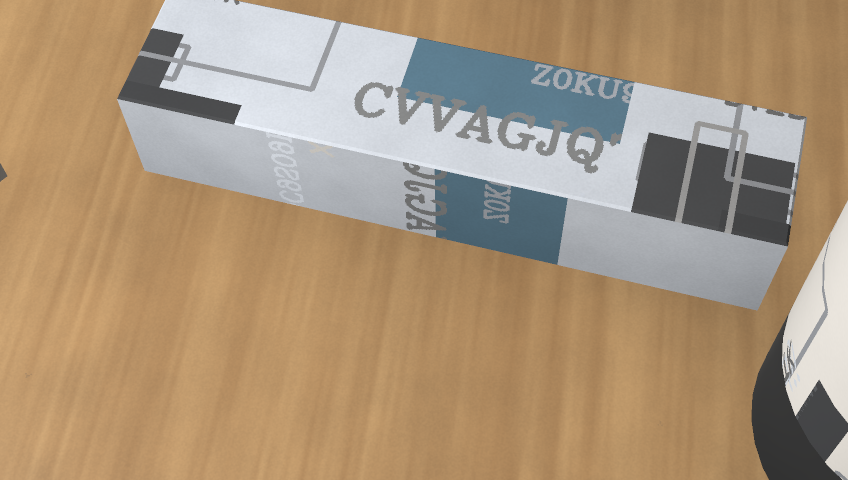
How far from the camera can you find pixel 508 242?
394mm

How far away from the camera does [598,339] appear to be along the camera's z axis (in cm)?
38.5

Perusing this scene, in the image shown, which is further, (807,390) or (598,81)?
(598,81)

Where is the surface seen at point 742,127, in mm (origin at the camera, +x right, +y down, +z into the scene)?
(96, -34, 373)

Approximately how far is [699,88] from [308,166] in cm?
14.2

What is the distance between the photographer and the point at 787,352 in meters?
0.331

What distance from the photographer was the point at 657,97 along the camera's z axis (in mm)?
379

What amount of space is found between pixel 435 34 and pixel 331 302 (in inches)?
4.44

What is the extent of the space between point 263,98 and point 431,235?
0.230 feet

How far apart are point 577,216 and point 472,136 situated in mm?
39

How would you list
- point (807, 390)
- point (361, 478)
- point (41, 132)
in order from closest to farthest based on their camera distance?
point (807, 390)
point (361, 478)
point (41, 132)

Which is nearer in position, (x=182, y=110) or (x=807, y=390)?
(x=807, y=390)

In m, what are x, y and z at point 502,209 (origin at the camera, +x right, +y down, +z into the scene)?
(0.024, -0.009, 0.378)

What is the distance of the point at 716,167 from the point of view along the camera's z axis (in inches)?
14.42

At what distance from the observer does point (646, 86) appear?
38.1 centimetres

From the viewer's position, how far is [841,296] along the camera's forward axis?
0.938 ft

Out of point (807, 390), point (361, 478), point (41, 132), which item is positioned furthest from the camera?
point (41, 132)

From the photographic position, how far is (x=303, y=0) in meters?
0.456

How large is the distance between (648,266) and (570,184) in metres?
0.041

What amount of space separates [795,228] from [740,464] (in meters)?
0.085

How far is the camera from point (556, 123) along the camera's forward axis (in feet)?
1.230

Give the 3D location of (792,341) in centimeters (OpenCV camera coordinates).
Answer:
(9.7, 2.7, 32.7)
